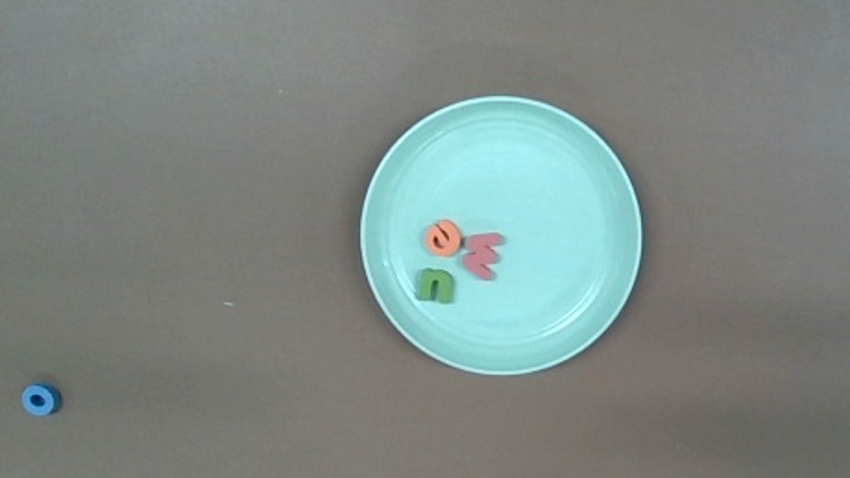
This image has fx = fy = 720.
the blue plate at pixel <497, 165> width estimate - 7.8in
